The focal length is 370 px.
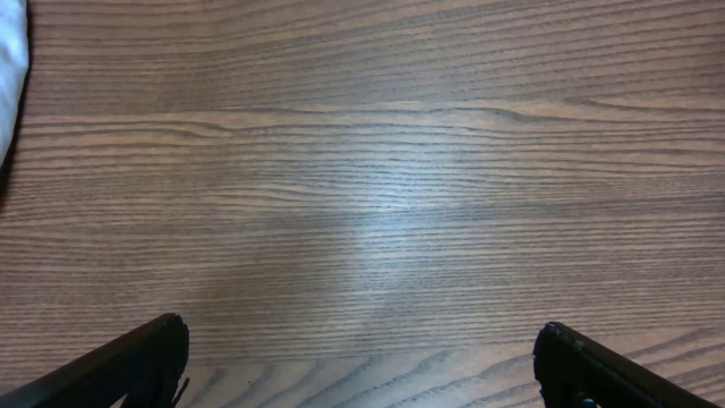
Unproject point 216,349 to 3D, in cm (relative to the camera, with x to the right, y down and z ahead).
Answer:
(-9.0, 8.8, 22.3)

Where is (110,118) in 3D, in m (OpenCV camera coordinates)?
(-0.161, -0.055, 0.231)

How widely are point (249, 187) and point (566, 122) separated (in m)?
0.220

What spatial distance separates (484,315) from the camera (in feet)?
0.780

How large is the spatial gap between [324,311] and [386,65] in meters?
0.167

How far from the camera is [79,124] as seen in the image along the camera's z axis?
23.0cm

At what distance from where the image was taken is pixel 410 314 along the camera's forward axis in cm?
23.4

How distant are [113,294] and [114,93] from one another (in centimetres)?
12.6

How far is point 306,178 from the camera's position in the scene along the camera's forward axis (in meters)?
0.237

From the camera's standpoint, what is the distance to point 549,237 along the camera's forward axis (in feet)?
0.808

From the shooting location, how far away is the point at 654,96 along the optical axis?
26.2 cm

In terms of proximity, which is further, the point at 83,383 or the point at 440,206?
the point at 440,206

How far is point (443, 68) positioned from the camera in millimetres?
251

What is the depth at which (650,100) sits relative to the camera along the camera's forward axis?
0.261m

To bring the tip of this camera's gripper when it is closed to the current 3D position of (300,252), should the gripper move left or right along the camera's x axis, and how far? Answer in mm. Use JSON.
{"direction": "left", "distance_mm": 39}

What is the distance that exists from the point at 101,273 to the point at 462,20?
288 mm

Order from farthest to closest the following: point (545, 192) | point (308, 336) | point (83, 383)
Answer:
1. point (545, 192)
2. point (308, 336)
3. point (83, 383)

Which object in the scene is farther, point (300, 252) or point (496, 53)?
point (496, 53)

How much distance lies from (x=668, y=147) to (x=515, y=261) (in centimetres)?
14.1

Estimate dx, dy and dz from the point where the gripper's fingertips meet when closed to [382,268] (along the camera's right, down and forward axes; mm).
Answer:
(13, 6, 140)

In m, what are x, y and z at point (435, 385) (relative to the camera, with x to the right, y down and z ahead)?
(0.045, 0.114, 0.231)

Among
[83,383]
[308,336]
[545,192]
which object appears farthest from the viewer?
[545,192]

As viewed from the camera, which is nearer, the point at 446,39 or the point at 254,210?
the point at 254,210

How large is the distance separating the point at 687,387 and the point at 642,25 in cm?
25.5

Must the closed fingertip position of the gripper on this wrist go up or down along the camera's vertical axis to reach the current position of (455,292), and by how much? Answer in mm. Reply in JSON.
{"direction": "down", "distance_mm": 23}

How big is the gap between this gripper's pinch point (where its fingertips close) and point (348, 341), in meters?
0.144

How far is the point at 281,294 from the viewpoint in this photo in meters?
0.229
